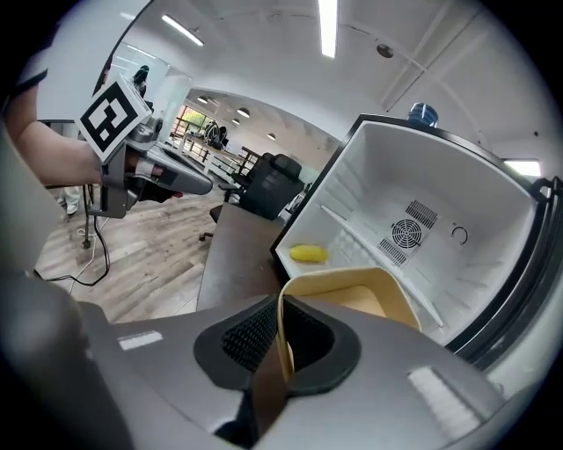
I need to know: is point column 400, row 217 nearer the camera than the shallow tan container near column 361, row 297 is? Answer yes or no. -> No
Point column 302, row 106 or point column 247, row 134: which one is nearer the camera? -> Point column 302, row 106
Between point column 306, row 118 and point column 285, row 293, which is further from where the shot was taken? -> Point column 306, row 118
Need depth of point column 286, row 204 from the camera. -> 1.34 m
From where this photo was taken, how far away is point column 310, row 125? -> 2.33 m
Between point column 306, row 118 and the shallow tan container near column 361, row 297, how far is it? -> 3.12 m
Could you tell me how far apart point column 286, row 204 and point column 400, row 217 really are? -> 1.09 m
